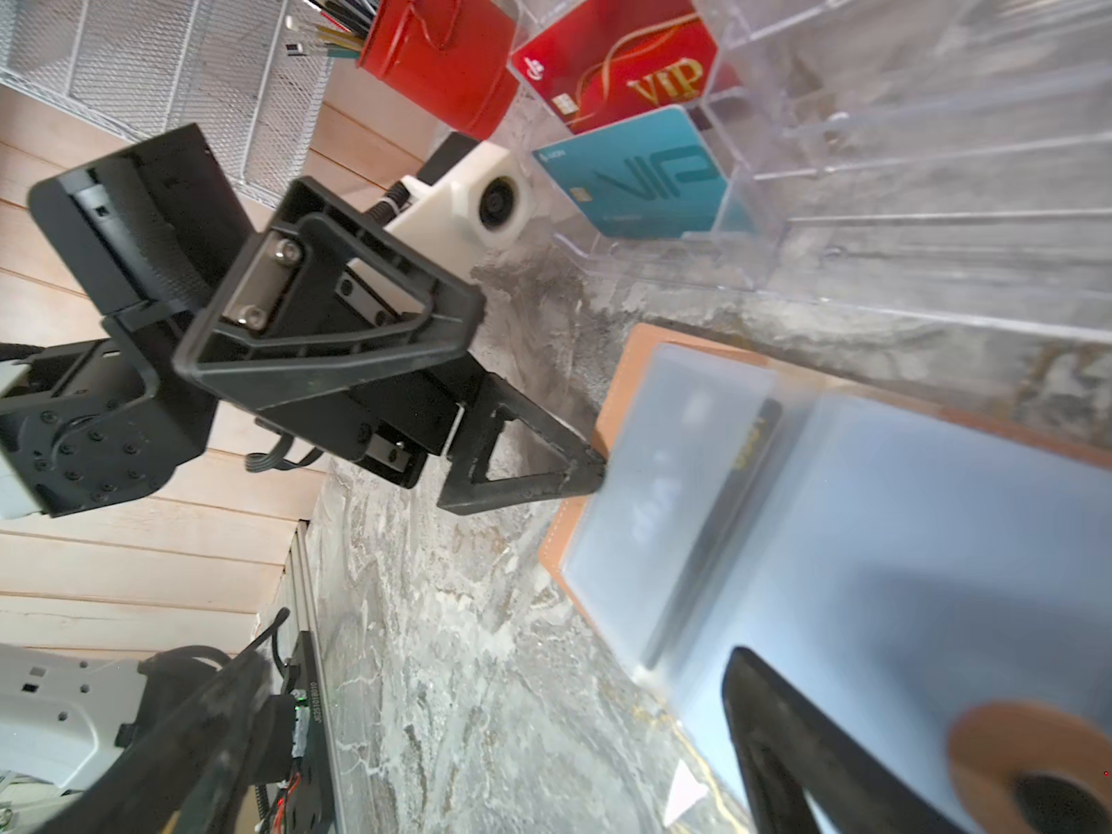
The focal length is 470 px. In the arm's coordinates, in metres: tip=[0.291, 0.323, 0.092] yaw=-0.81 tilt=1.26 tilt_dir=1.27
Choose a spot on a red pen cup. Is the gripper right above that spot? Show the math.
Red pen cup: pixel (439, 44)
Going straight down, the gripper lands at: (732, 684)
Gap right in the image ≈ -0.092 m
Gap up in the image ≈ 0.412 m
Image right, in the arm's axes = (cos(yaw), sin(yaw)) = (cos(-0.81), sin(-0.81)) = (0.689, -0.724)
Image up, in the arm's axes = (-sin(yaw), cos(yaw)) = (0.724, 0.689)
Move = gap right × image right + gap up × image up = -0.092 × (0.689, -0.724) + 0.412 × (0.724, 0.689) = (0.235, 0.350) m
Target = tip + move = (0.291, 0.323) + (0.235, 0.350) = (0.526, 0.673) m
Distance to move = √(0.235² + 0.350²) = 0.422 m
Lined up (within 0.02 m)? 0.422 ≥ 0.02, so no
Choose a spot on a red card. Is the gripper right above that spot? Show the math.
Red card: pixel (625, 59)
Going straight down, the gripper lands at: (732, 684)
Gap right in the image ≈ 0.045 m, after correcting for the viewing angle (in raw pixels, the point is left of the landing spot)
Gap up in the image ≈ 0.172 m
Image right, in the arm's axes = (cos(yaw), sin(yaw)) = (cos(-0.81), sin(-0.81)) = (0.689, -0.724)
Image up, in the arm's axes = (-sin(yaw), cos(yaw)) = (0.724, 0.689)
Move = gap right × image right + gap up × image up = 0.045 × (0.689, -0.724) + 0.172 × (0.724, 0.689) = (0.156, 0.086) m
Target = tip + move = (0.291, 0.323) + (0.156, 0.086) = (0.447, 0.409) m
Distance to move = √(0.156² + 0.086²) = 0.178 m
Lined up (within 0.02 m)? 0.178 ≥ 0.02, so no
